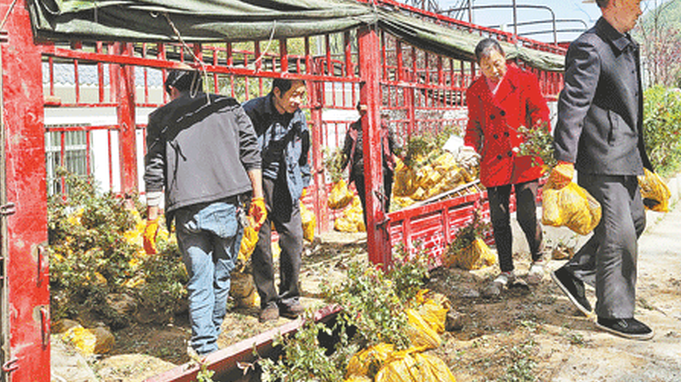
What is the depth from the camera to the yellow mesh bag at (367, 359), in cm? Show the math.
Edges: (345, 377), (392, 345)
Physical size across the view ~ 28.8 cm
Size in pixels = sqrt((392 - 345)**2 + (377 - 345)**2) = 57 px
Focal length ~ 620 px
Distance = focal length * physical size / size in pixels = 620 * 28.8 / 57 = 313.3 cm
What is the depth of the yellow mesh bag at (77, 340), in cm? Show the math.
Edges: (64, 331), (94, 353)
Physical size across the view ~ 24.1 cm
Size in pixels = sqrt((94 - 64)**2 + (353 - 331)**2) = 37 px
Distance = focal length * physical size / size in pixels = 620 * 24.1 / 37 = 403.8 cm
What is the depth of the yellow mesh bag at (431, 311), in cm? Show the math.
Edges: (413, 299), (444, 331)
Physical size across the view ~ 27.8 cm
Size in pixels = sqrt((444 - 413)**2 + (331 - 299)**2) = 45 px
Distance = focal length * physical size / size in pixels = 620 * 27.8 / 45 = 383.0 cm
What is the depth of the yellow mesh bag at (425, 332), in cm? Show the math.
Edges: (415, 310), (415, 350)
Physical size across the view ~ 22.9 cm
Size in pixels = 350 - 310 = 40 px
Distance = focal length * physical size / size in pixels = 620 * 22.9 / 40 = 354.9 cm
